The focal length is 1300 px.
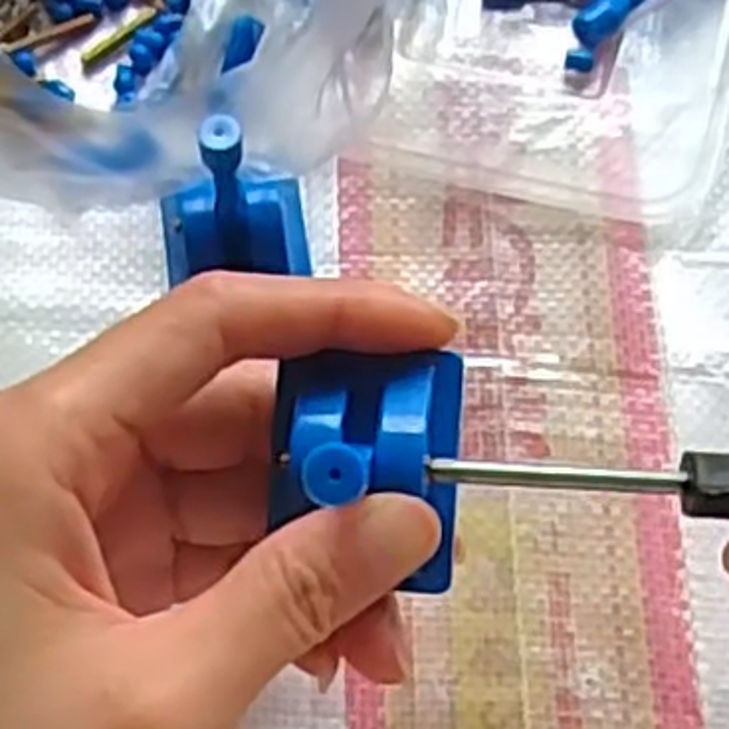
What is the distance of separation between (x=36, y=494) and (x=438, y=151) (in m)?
0.161

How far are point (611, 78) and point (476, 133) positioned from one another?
0.039m

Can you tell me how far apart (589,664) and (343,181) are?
131 millimetres

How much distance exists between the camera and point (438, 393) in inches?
9.18

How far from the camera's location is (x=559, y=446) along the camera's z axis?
0.297 m

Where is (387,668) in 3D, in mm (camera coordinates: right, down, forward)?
(4, 54, 231)

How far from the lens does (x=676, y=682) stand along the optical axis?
0.898 ft

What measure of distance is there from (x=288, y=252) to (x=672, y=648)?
0.408 feet

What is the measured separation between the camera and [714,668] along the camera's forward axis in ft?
0.905

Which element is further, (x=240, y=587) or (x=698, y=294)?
(x=698, y=294)

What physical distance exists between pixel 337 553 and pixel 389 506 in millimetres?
12

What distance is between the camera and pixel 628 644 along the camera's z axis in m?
0.278

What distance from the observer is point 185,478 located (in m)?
0.246

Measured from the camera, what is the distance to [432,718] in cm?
27.0

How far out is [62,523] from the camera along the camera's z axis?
0.207m

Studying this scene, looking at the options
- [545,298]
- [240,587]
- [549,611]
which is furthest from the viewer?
[545,298]

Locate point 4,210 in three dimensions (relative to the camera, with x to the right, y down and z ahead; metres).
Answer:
(-0.090, -0.038, 0.322)

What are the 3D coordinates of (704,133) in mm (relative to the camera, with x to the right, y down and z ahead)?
(85, -58, 332)

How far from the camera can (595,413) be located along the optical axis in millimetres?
300

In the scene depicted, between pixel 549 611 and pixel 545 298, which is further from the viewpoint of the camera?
pixel 545 298

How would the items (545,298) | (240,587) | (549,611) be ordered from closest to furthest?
(240,587) < (549,611) < (545,298)

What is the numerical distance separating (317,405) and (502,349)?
0.086 metres
